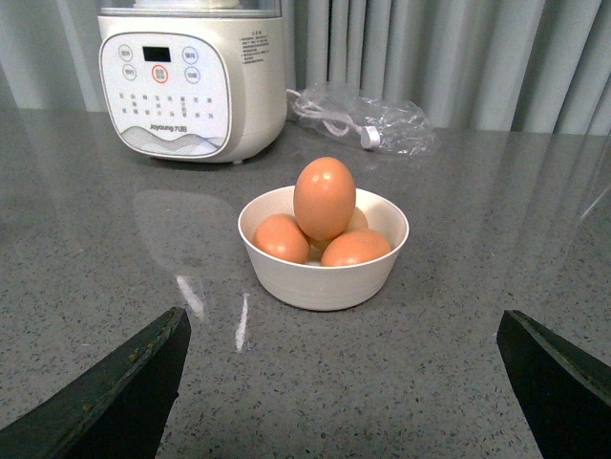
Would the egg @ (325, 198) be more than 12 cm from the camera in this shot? yes
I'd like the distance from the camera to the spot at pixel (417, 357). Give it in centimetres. 22.0 cm
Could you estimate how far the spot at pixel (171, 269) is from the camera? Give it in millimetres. 292 mm
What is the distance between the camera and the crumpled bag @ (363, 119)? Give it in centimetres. 53.4 cm
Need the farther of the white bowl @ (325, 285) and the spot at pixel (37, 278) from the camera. the spot at pixel (37, 278)
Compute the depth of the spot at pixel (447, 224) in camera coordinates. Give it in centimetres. 36.2 cm
